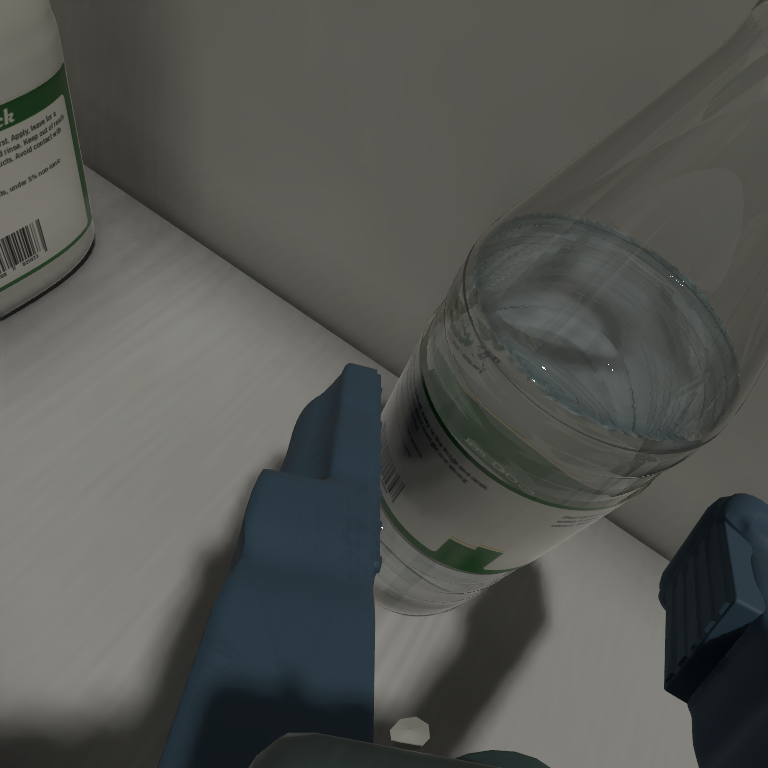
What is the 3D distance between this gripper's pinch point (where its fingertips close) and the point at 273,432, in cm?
9.6

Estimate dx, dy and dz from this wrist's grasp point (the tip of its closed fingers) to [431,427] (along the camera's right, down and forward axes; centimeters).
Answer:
(1.5, -0.1, -2.3)

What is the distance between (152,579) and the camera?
193 millimetres

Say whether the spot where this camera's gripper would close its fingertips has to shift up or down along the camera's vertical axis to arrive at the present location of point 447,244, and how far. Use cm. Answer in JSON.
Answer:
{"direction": "up", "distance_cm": 6.2}

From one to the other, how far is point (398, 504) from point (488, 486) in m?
0.037

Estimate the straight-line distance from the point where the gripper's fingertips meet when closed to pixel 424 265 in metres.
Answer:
0.092

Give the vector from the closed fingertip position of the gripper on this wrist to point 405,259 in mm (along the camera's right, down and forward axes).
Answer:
(13, -60, 72)

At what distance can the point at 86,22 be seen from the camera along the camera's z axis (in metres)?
0.231

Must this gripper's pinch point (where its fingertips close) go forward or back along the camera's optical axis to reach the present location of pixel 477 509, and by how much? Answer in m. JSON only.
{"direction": "back", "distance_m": 0.020}

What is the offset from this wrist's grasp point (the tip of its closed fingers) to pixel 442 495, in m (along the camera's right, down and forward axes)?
(0.018, 0.016, -0.016)

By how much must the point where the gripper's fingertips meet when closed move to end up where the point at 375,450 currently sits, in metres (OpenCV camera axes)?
(0.003, 0.002, -0.042)

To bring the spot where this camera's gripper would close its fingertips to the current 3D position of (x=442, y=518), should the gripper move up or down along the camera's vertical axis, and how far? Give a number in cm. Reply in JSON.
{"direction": "down", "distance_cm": 2.3}

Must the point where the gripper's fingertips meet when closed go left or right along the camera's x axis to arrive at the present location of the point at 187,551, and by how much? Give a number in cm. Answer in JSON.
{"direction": "left", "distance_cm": 6.5}

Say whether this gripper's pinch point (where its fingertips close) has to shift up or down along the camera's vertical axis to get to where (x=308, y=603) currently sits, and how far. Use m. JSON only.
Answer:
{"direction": "down", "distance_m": 0.017}

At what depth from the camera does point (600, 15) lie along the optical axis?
0.461ft

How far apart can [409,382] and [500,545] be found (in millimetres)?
46

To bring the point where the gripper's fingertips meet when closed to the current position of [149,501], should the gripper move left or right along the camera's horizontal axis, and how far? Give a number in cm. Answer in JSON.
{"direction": "left", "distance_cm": 8.2}

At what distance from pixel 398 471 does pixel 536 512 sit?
0.038 meters

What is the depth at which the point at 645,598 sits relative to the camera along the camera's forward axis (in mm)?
240

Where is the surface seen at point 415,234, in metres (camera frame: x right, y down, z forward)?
(0.012, -0.056, 0.213)
